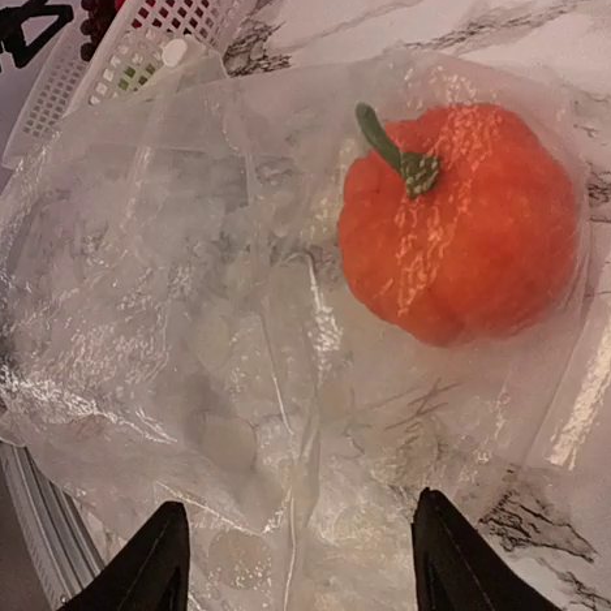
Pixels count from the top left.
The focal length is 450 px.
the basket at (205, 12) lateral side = left
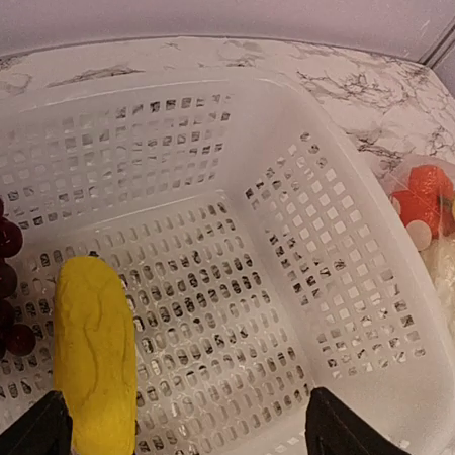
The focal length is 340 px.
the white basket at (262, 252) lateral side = right
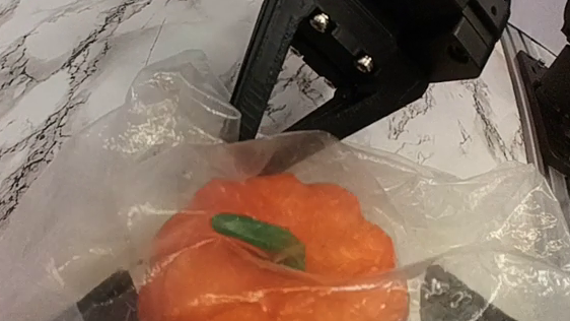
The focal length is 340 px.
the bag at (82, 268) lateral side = left
